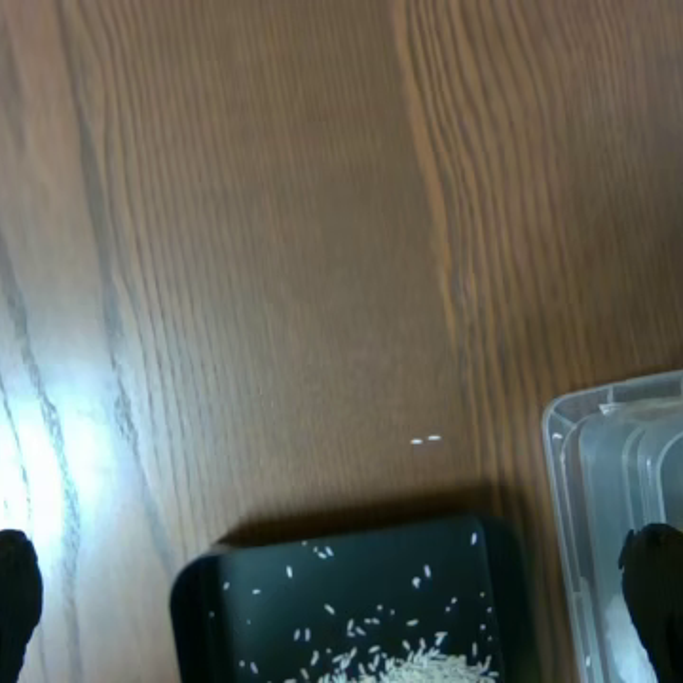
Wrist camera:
[request] Are my finger tips less than 0.68 meters off from the black tray at pixel [342, 581]? (yes/no)
[reply] yes
